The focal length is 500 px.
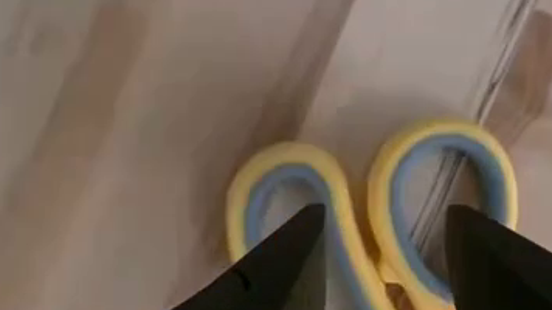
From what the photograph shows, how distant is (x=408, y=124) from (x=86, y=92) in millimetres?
81

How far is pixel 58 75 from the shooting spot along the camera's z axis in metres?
0.13

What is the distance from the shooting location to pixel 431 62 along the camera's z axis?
0.12 meters

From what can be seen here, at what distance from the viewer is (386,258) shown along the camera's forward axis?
0.12 meters

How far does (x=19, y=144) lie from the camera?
13.2 cm

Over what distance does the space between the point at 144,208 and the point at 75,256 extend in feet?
0.07

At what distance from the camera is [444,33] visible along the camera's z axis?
0.409 ft

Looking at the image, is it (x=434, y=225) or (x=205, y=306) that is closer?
(x=205, y=306)

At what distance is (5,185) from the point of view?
0.437ft

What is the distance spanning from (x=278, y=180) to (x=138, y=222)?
3.7 centimetres

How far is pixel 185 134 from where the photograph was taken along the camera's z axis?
13.0 cm

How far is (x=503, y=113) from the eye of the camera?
126 millimetres

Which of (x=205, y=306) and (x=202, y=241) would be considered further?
(x=202, y=241)

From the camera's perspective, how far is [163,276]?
0.13 meters

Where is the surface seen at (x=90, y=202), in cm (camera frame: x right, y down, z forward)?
(-4.5, 1.2, 13.3)

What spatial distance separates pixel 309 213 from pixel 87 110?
2.53 inches

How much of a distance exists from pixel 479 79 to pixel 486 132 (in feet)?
0.05

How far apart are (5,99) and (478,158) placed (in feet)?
0.38

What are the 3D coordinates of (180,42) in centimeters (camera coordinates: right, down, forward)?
(-2.3, -2.8, 12.8)

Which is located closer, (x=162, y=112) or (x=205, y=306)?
(x=205, y=306)

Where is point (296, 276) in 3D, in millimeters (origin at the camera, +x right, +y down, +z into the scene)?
(3, 17, 73)
